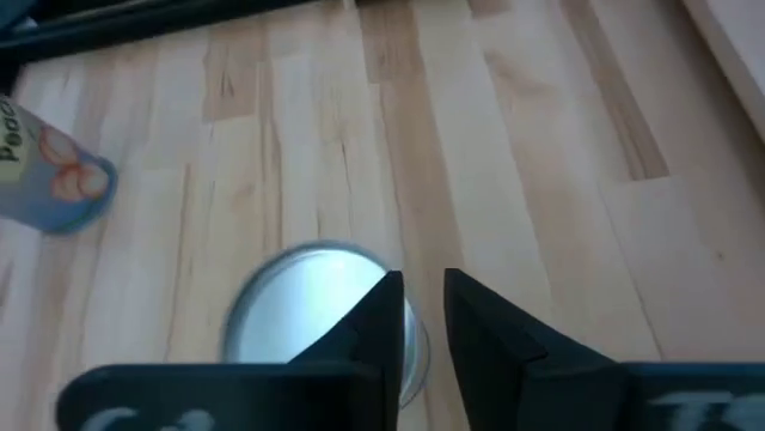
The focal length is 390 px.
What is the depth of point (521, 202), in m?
0.236
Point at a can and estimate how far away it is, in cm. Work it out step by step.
Position in the image: (56, 178)
Edges: (11, 218), (64, 134)
Apparent size = √((64 − 11)² + (218 − 134)²) = 99 px
Actual size ≈ 6.2 cm
Depth = focal length × actual size ÷ apparent size = 390 × 6.2 ÷ 99 = 24.4 cm
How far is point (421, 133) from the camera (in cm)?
26.4
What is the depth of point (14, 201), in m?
0.234
